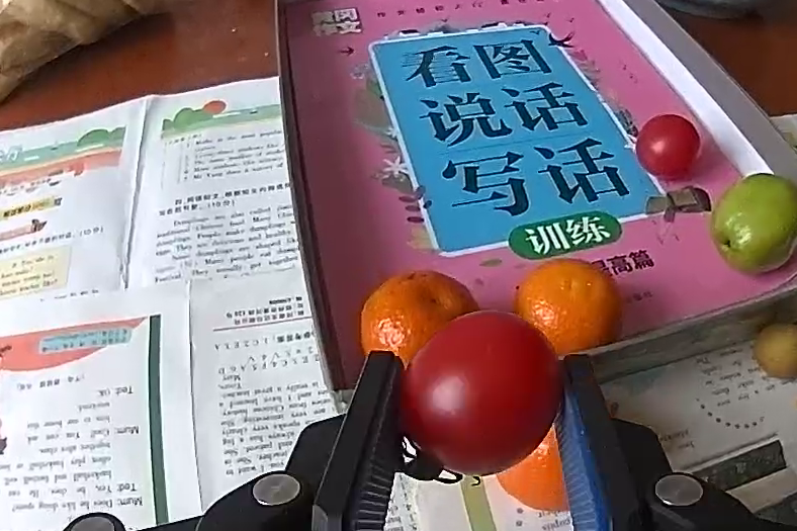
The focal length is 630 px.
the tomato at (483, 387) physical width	0.027 m
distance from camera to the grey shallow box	0.372 m
